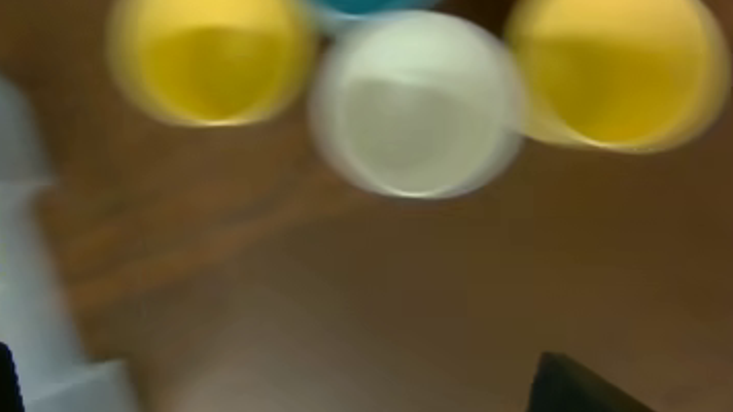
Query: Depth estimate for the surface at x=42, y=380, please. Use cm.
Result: 34.5 centimetres.
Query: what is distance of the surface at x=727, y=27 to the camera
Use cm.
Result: 36.9 centimetres.
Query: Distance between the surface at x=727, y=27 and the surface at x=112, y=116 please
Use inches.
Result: 12.9 inches.
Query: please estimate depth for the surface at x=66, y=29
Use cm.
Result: 34.7 centimetres.
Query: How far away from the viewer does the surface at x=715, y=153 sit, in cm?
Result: 36.8 centimetres.
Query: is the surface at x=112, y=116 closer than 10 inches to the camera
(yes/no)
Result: No.
